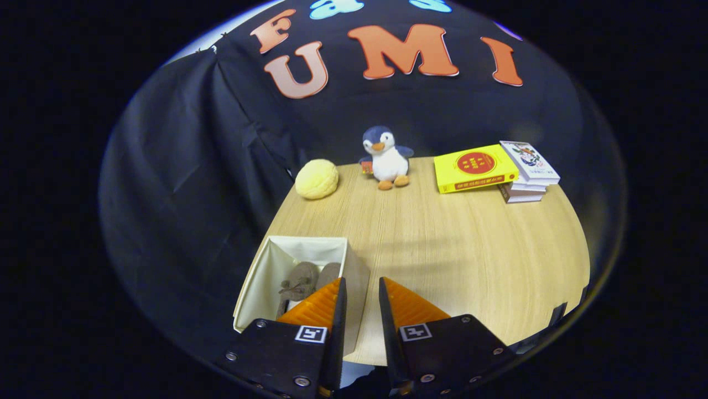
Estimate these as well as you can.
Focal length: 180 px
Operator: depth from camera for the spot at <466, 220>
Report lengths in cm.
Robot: 43.0 cm
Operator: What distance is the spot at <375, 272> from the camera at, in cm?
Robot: 40.3 cm
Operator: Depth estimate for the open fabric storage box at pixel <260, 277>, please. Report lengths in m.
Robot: 0.305 m
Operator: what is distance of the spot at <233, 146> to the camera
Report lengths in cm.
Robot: 75.1 cm
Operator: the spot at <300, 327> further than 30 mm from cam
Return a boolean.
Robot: true
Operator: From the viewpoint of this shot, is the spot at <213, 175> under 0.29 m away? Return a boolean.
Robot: false
